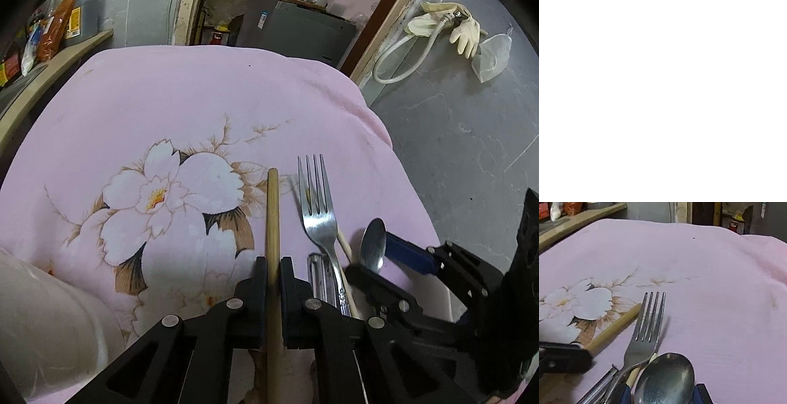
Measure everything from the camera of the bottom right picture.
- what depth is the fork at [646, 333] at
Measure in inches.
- 6.2 in
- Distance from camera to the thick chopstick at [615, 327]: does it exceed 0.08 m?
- yep
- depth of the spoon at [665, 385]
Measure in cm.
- 10.8 cm
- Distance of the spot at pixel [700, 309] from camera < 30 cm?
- yep
